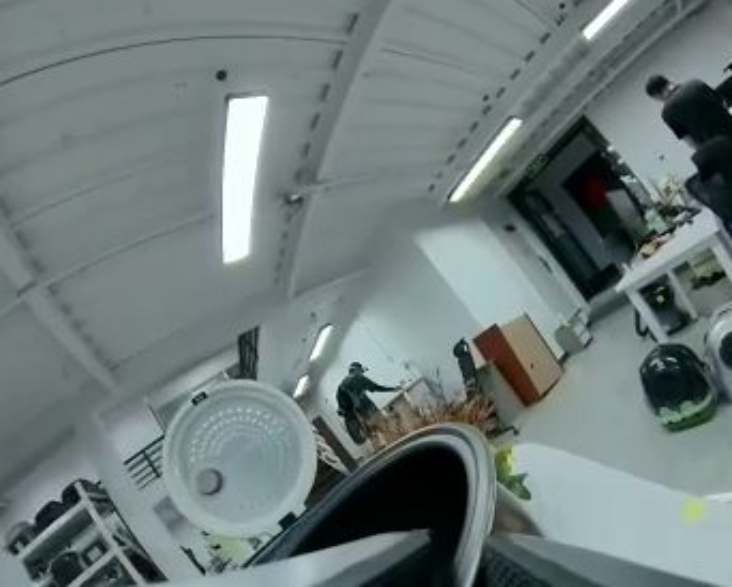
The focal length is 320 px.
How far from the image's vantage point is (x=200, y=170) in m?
2.097

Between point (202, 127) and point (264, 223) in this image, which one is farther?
point (264, 223)

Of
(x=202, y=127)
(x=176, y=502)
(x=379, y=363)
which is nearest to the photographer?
(x=176, y=502)

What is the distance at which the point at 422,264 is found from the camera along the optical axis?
3.719m

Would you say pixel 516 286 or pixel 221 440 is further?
pixel 516 286

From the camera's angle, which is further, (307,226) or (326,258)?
(326,258)

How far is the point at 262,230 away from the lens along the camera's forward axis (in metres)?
2.989

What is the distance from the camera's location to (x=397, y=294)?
13.777ft

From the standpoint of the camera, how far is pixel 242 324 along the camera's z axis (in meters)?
3.563

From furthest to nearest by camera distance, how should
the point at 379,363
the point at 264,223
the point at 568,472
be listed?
the point at 379,363, the point at 264,223, the point at 568,472

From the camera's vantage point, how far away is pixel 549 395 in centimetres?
281.5

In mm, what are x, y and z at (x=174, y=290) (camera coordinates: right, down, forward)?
(-1648, -84, 2794)

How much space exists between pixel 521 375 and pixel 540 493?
297.3 centimetres

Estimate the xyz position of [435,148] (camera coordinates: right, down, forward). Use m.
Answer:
(0.678, -1.580, 3.452)

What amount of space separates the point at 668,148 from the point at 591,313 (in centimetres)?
260.4

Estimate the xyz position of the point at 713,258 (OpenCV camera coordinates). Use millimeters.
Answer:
(3228, -590, 2034)

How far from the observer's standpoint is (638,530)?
0.595 feet

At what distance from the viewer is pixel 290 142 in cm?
237.9

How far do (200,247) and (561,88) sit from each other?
401.1 cm

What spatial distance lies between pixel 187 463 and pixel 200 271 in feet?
8.686

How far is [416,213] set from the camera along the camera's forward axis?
4.007 meters

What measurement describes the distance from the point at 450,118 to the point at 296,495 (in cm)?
349.2

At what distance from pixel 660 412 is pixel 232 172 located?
8.224 feet
